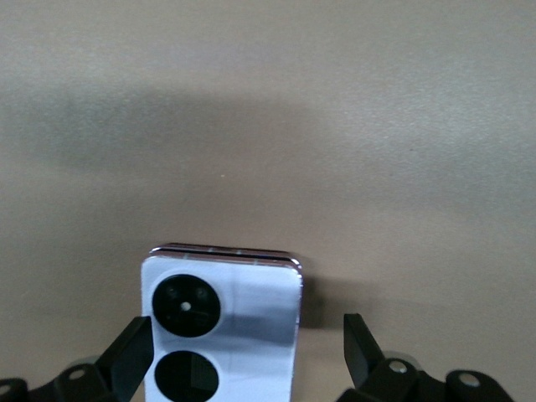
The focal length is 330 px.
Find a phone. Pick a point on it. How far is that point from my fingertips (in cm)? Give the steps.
Where the fingertips would meet: at (248, 320), depth ≈ 16.4 cm
Phone: at (222, 306), depth ≈ 14.6 cm
Ahead = object depth − fingertip depth = 14.6 − 16.4 = -1.8 cm
Right of the fingertips ≈ -1.1 cm
Down from the fingertips ≈ -1.3 cm
Distance = √(ahead² + right² + down²) = √((-1.8)² + (-1.1)² + (-1.3)²) = 2.5 cm
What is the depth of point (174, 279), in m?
0.144
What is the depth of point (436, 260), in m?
0.155
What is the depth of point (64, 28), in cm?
13.8
